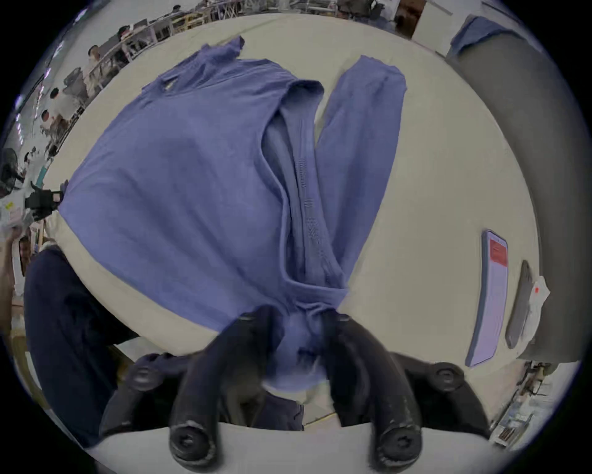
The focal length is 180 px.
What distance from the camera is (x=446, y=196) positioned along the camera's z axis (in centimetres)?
14.7

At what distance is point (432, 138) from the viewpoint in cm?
16.2

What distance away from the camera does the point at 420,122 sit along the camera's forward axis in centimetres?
16.8

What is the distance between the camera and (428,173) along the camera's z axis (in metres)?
0.15

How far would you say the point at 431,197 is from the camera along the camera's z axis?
0.15 meters

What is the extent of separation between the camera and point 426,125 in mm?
167

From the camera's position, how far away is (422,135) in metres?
0.16

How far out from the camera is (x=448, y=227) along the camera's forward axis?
0.468ft

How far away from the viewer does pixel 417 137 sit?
16.3 centimetres
